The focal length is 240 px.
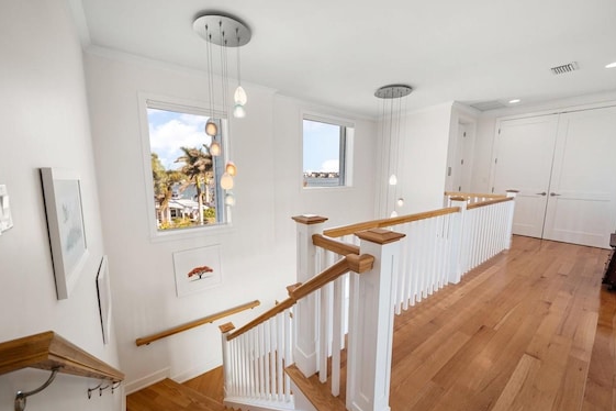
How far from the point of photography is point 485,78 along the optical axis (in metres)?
3.15

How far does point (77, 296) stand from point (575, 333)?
11.4 ft

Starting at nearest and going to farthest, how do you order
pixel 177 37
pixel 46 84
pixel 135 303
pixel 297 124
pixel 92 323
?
1. pixel 46 84
2. pixel 92 323
3. pixel 177 37
4. pixel 135 303
5. pixel 297 124

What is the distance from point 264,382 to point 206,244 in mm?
1821

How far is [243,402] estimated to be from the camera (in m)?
2.23

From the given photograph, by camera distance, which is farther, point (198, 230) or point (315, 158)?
point (315, 158)

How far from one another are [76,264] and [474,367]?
2481 millimetres

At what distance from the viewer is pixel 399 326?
1.95 meters

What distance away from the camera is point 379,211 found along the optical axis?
5519 millimetres

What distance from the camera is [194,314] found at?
3.16 metres

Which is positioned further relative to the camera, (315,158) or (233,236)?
(315,158)

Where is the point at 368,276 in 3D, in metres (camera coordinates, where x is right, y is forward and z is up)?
(0.27, 1.05, -0.31)

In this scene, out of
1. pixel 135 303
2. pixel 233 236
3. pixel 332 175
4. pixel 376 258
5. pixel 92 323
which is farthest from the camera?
pixel 332 175

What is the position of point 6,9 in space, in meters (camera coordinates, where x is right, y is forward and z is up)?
(-1.02, 0.84, 0.67)

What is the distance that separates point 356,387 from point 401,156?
4602 millimetres

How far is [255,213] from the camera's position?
142 inches

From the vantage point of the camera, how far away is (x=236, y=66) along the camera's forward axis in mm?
2842

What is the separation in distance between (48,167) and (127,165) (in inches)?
68.6

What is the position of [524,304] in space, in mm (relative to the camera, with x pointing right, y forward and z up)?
(2068, 2234, -947)

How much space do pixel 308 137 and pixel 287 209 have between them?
55.4 inches

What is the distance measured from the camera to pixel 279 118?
384 centimetres

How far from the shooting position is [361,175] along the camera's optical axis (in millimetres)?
5271
